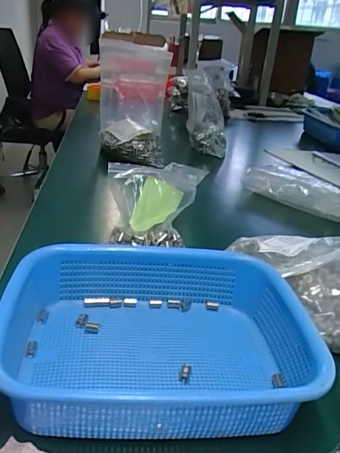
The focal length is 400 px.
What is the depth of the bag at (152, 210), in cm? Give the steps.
Edges: (108, 172), (208, 172)
True size ≈ 15.5 cm
Size in the image = 208 − 108 = 100 px
Distance from the camera = focal length × true size ÷ size in the image = 400 × 15.5 ÷ 100 = 62.0 cm
